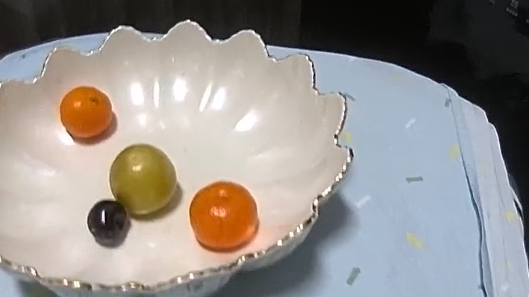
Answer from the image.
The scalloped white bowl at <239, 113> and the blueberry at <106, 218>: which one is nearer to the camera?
blueberry
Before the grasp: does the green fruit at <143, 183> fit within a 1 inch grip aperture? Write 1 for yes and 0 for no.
0
